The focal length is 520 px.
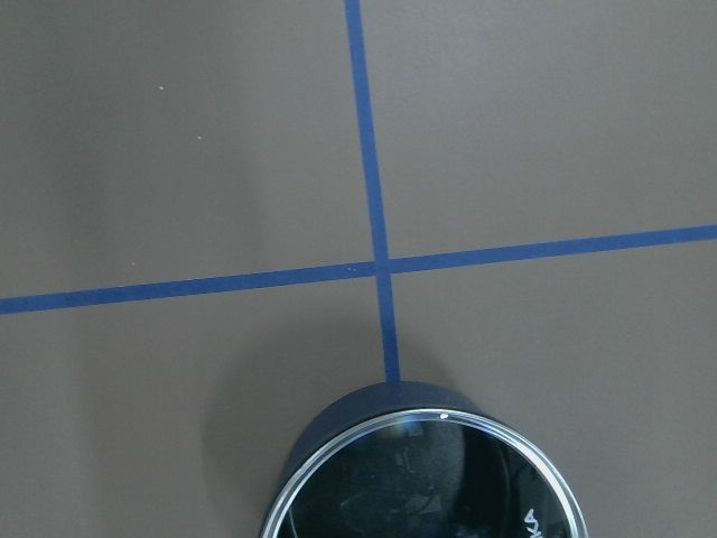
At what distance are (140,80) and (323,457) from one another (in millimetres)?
264

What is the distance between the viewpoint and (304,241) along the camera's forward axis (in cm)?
35.0

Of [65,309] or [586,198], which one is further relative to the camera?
[586,198]

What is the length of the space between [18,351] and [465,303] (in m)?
0.30

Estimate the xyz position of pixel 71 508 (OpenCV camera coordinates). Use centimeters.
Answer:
(-19.0, 15.6, 34.2)

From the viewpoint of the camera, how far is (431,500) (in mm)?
351

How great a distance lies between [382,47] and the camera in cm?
35.1

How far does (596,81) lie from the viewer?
36.3cm

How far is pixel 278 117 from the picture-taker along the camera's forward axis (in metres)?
0.35

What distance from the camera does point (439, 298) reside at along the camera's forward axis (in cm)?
35.8

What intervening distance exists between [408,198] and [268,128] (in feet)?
0.34

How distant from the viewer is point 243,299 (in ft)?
1.14

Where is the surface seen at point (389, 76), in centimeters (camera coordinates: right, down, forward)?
(2.1, -13.2, 35.2)

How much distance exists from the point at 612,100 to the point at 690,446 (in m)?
0.25

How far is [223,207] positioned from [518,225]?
7.92 inches

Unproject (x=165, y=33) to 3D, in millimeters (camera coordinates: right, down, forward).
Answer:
(-127, -156, 341)

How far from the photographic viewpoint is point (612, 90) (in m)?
0.36

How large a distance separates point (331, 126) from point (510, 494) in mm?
277

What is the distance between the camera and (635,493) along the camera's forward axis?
37.0 centimetres

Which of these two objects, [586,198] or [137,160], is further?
[586,198]
